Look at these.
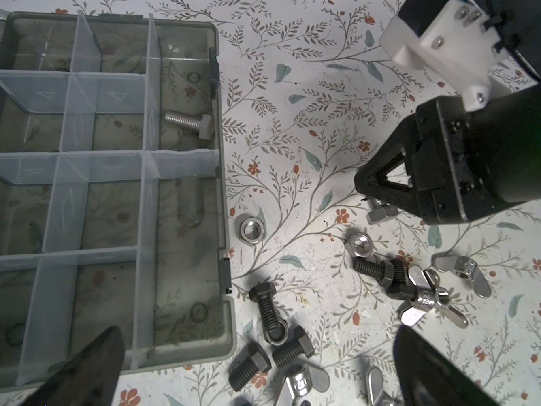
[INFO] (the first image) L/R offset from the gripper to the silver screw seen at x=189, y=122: left: 69mm
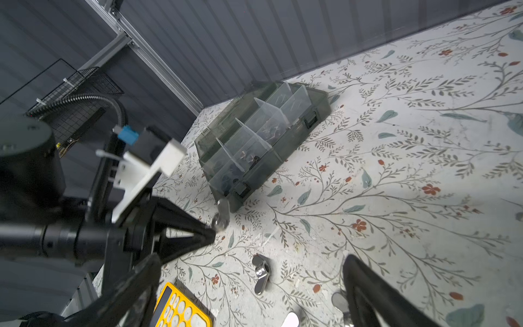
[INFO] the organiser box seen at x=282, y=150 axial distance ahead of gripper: 272mm
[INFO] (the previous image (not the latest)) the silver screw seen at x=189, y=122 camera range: 289mm
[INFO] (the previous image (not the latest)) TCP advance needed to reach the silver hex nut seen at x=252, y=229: 166mm
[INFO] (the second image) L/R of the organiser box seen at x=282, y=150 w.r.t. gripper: right
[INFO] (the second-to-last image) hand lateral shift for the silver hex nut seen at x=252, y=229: left: 3mm
